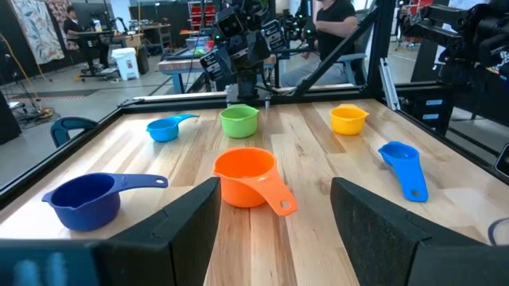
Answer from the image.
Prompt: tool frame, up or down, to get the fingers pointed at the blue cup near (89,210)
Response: down

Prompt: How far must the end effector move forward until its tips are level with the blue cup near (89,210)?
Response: 0.164 metres

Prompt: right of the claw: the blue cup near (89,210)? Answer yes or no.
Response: no

